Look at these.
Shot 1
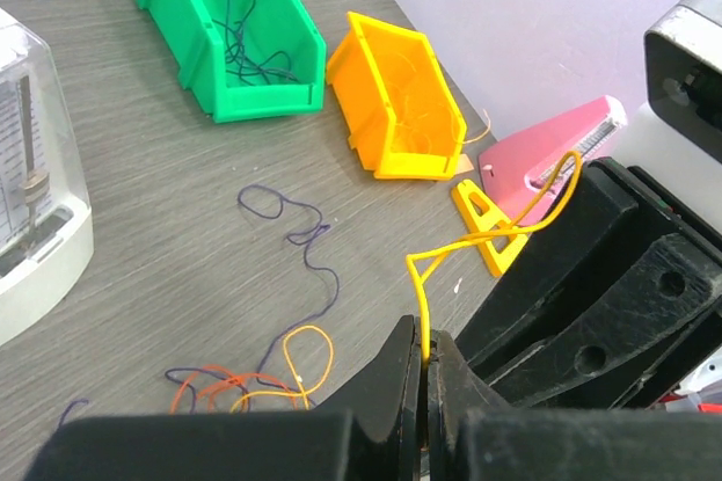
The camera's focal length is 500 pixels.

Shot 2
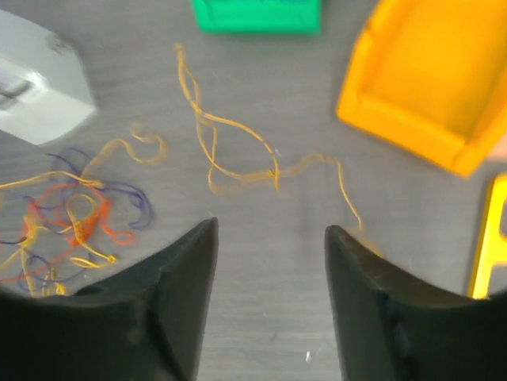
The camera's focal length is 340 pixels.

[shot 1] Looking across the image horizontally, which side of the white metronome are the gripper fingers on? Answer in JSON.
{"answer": "right"}
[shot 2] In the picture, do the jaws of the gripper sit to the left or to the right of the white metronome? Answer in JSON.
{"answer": "right"}
